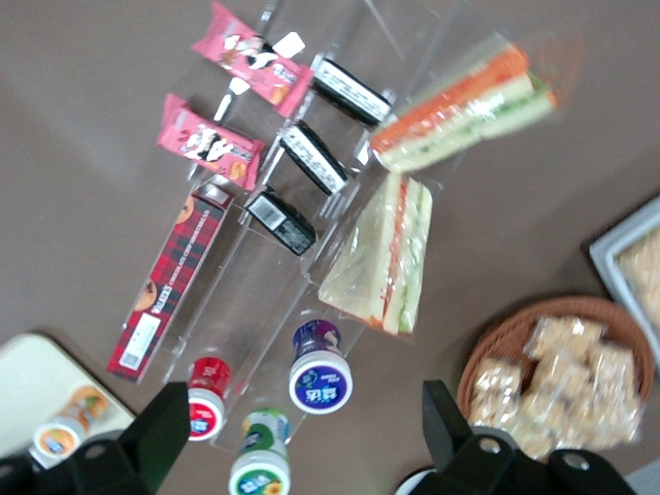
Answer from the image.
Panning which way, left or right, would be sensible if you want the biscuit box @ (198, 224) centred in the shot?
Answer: left
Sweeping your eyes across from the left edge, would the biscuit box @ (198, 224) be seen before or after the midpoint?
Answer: before
